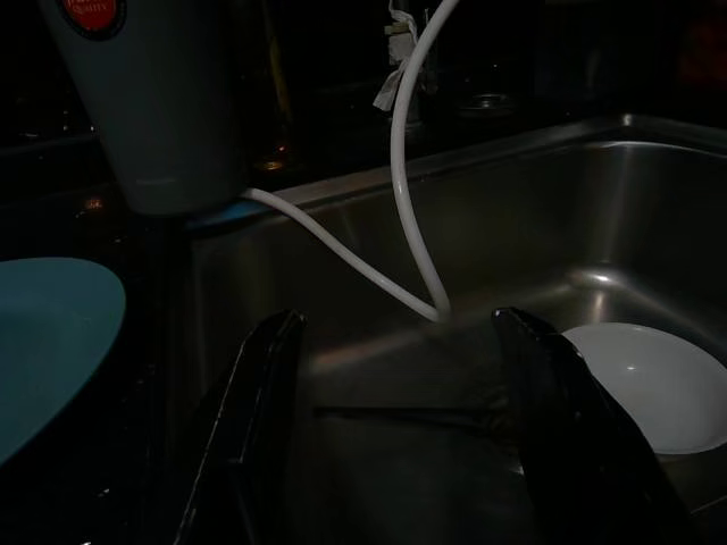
Is the gap between the camera and the surface at <325, 269> smaller than 30 centimeters?
no

Can you tell how far the surface at <632, 145> is from the camera? Use centimetres. Roughly is fine.
49 centimeters

Ranking the surface at <197, 234> and the surface at <596, 203> by distance from the camera, which comes out farther?
the surface at <596, 203>

depth of the surface at <432, 189>
Use centimetres. Roughly is fine.
46 centimeters

Of the two, the surface at <674, 158> and the surface at <63, 27>, which is closest to the camera?
the surface at <63, 27>

How far is it from the surface at <63, 27> over to the surface at <632, 145>? Use centimetres. Roughly is fine.
51 centimeters

How far is the surface at <674, 158> away from the surface at <197, 234>? Use centimetres. Roughly is fine.
46 centimeters

How far off is the surface at <596, 203> from the surface at <432, 189>? Use centimetres. Roughly is fine.
20 centimeters

